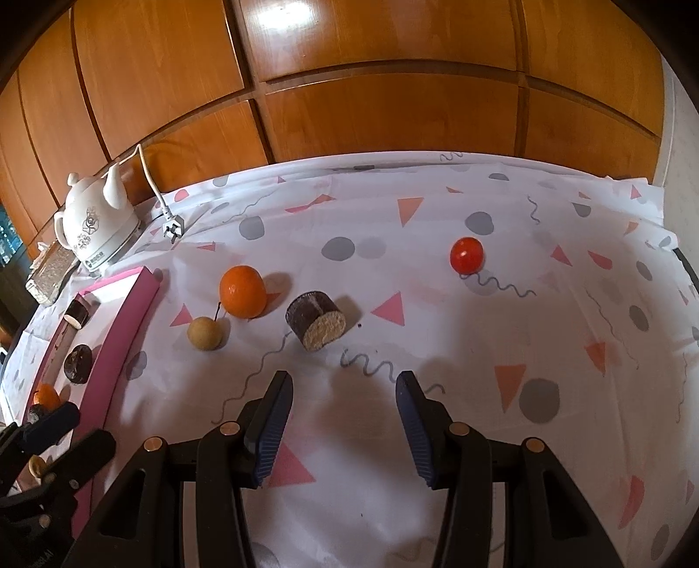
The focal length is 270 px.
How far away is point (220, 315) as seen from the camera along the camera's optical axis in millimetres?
211

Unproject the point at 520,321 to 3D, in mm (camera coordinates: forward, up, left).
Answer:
(166, -12, -130)

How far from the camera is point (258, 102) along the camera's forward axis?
0.304 m

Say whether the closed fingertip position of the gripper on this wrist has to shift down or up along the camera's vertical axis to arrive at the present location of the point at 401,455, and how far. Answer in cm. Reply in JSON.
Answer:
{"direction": "down", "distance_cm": 4.3}

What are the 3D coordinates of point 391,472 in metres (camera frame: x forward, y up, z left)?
(0.119, -0.087, -0.025)

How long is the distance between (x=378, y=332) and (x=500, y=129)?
358mm

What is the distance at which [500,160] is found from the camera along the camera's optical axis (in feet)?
0.985

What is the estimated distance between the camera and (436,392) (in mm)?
146

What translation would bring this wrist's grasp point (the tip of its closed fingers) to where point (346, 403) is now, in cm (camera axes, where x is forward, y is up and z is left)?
(2.2, -2.1, 0.0)

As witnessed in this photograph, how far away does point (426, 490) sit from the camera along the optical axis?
0.357 ft

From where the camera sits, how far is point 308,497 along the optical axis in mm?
114

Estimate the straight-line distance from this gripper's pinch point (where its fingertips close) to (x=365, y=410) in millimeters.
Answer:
32

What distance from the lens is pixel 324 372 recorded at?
0.548 ft

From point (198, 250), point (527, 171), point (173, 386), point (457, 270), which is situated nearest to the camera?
point (173, 386)

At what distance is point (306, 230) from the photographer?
26.3cm

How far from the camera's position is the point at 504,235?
22.2cm

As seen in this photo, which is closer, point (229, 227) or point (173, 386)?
point (173, 386)

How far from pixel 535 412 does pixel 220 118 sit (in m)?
0.514

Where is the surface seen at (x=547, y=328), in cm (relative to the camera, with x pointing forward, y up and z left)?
(15.7, -1.7, -15.0)

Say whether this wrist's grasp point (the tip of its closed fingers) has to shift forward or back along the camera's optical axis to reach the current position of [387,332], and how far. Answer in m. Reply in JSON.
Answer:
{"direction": "forward", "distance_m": 0.051}

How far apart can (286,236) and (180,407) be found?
19.0 cm

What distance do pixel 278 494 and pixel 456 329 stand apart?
0.500 feet

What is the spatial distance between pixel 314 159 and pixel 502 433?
388 mm

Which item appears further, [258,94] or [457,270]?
[258,94]

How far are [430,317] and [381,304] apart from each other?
0.123 feet

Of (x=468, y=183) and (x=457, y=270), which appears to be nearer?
(x=457, y=270)

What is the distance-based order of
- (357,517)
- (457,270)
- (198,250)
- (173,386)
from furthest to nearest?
(198,250) → (457,270) → (173,386) → (357,517)
